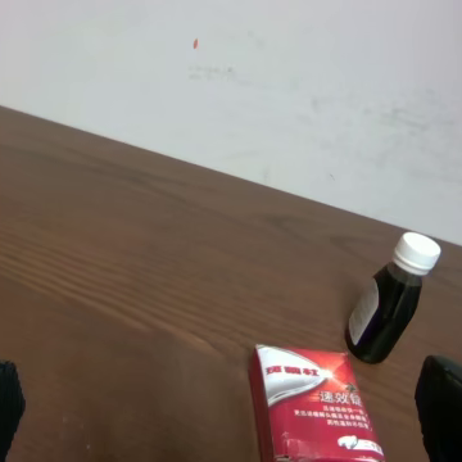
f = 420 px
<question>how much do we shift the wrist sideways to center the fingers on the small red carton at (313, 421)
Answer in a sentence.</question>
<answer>It's 6.3 centimeters right.</answer>
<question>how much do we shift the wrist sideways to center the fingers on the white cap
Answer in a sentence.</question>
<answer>It's 15.3 centimeters right.</answer>
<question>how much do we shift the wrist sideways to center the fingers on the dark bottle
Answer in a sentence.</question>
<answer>It's 14.1 centimeters right.</answer>
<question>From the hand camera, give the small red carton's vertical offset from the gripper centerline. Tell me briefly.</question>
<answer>About 13.9 centimeters down.</answer>
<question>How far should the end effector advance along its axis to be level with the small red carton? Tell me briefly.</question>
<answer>Roughly 10.2 centimeters ahead of the tips.</answer>
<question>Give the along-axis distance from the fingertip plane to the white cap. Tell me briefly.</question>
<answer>About 20.0 centimeters, forward only.</answer>
